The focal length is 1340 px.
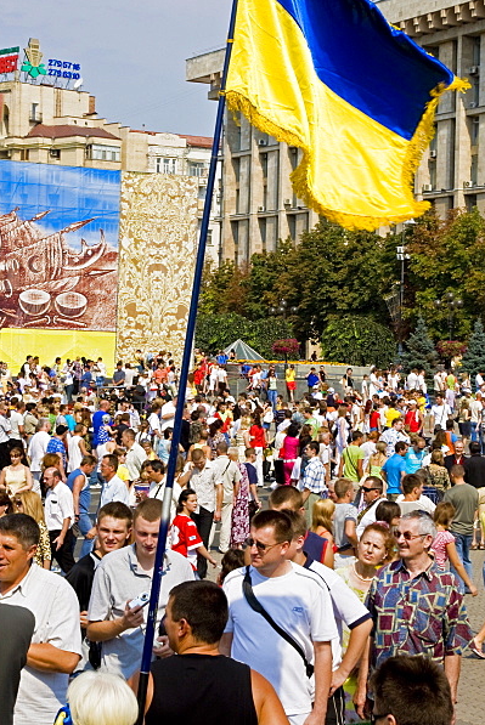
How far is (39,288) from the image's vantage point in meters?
54.7

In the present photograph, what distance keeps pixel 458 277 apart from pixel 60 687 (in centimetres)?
5673

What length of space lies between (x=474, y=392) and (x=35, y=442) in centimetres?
1899

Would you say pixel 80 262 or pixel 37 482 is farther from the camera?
pixel 80 262

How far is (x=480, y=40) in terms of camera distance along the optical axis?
6976cm

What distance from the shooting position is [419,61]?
681 centimetres

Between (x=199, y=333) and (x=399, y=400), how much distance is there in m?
35.5

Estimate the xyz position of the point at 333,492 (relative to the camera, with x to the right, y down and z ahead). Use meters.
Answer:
(0.75, 1.07, 11.04)

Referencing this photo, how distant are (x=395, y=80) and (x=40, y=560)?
5979 millimetres

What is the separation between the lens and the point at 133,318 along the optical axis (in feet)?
191

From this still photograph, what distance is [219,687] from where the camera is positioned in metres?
4.06

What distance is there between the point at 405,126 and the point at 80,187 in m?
50.0

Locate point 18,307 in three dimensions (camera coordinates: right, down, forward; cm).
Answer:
(-899, -221, 5435)

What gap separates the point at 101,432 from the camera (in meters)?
23.6

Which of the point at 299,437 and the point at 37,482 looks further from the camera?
the point at 299,437

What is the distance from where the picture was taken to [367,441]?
1808cm

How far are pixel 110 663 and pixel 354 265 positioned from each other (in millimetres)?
61532

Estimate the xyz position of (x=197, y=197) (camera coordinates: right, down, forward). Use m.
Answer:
(-2.30, -8.46, 68.55)

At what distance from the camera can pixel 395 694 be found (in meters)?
3.32

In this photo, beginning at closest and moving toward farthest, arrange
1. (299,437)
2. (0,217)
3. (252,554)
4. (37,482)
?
(252,554)
(37,482)
(299,437)
(0,217)

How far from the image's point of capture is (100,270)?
56433 mm

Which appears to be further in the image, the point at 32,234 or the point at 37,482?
the point at 32,234

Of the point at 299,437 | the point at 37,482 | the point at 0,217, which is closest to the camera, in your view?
the point at 37,482
